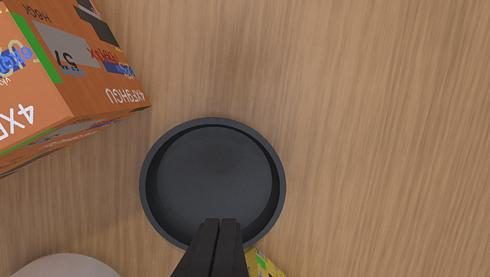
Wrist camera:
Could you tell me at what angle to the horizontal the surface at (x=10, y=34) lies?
about 0°
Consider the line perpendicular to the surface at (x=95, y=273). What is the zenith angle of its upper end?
about 86°
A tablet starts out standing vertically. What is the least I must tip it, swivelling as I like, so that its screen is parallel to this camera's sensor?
about 79°
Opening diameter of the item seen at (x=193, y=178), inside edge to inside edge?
about 7.4 centimetres
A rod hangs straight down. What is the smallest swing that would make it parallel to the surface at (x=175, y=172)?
about 90°
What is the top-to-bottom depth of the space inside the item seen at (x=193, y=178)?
about 1.0 centimetres
